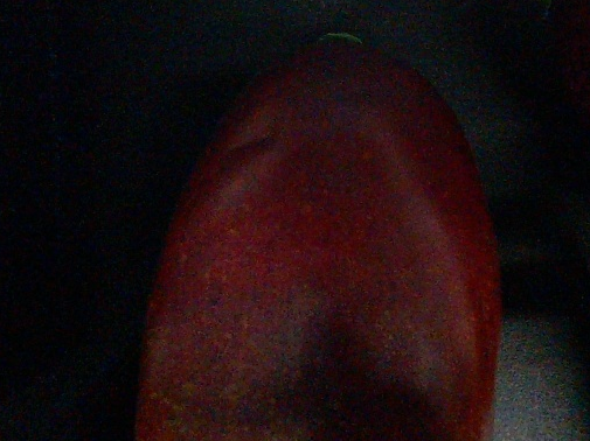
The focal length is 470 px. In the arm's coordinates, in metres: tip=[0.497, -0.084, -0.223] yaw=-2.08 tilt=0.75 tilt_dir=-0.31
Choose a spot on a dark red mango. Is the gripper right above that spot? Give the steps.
Dark red mango: pixel (320, 254)
Spot straight below the gripper: (391, 270)
Gap right in the picture ≈ -0.005 m
Gap up in the picture ≈ 0.002 m
Picture right, in the arm's axes = (cos(yaw), sin(yaw)) = (cos(-2.08), sin(-2.08)) = (-0.487, -0.873)
Picture up, in the arm's axes = (-sin(yaw), cos(yaw)) = (0.873, -0.487)
Move = gap right × picture right + gap up × picture up = -0.005 × (-0.487, -0.873) + 0.002 × (0.873, -0.487) = (0.004, 0.003) m
New position = tip + move = (0.497, -0.084) + (0.004, 0.003) = (0.501, -0.081) m
Length of the move = √(0.004² + 0.003²) = 0.005 m
Lined up (within 0.02 m)? 0.005 < 0.02, so yes
